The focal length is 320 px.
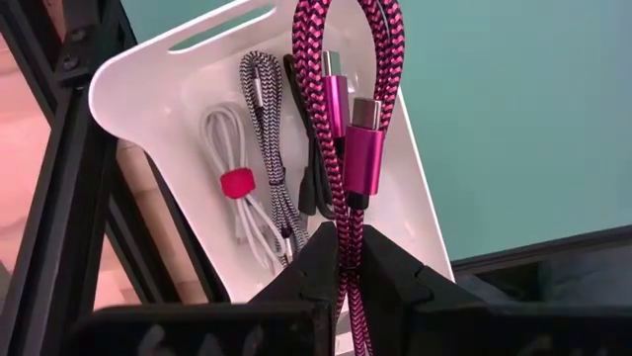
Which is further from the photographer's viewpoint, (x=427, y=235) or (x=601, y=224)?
(x=601, y=224)

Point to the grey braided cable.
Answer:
(265, 128)

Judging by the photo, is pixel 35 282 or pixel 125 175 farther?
pixel 125 175

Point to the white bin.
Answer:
(149, 88)

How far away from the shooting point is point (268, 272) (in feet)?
0.805

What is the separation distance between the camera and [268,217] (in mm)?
228

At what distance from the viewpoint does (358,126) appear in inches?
3.32

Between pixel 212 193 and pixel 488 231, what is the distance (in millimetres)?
221

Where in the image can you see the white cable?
(232,158)

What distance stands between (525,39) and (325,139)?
0.201 metres

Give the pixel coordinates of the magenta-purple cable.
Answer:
(363,161)

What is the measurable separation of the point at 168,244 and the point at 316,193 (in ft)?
0.451

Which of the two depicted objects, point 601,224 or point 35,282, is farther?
point 601,224

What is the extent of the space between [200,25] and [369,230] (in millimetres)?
109

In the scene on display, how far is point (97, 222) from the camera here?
0.466 feet

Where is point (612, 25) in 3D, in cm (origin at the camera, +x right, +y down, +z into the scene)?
(19.2, -10.2, 20.7)

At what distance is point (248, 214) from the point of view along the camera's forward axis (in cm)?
22.9

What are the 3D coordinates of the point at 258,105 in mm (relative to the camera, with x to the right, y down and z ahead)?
(-40, -50, 210)

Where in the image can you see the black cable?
(308, 168)

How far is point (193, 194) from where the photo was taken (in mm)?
202

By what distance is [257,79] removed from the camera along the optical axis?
0.204m

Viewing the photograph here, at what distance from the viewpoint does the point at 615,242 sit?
27.2cm
